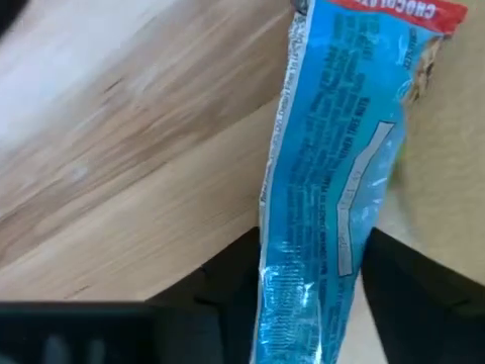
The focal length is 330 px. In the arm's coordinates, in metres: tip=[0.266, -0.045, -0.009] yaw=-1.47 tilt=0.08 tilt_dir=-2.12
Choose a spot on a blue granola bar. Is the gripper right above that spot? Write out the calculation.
Blue granola bar: at (327, 192)
Going straight down, the gripper lands at: (314, 242)
Offset right in the picture ≈ 0.000 m
Offset up in the picture ≈ 0.027 m
Picture right, in the arm's axes = (cos(yaw), sin(yaw)) = (cos(-1.47), sin(-1.47)) = (0.101, -0.995)
Picture up, in the arm's axes = (-sin(yaw), cos(yaw)) = (0.995, 0.101)
Move = offset right · picture right + offset up · picture up = 0.000 · (0.101, -0.995) + 0.027 · (0.995, 0.101) = (0.027, 0.003) m
Goal = tip + move = (0.266, -0.045) + (0.027, 0.003) = (0.293, -0.042) m
Length of the move = √(0.027² + 0.003²) = 0.027 m
Lined up (within 0.02 m)? 0.027 ≥ 0.02, so no
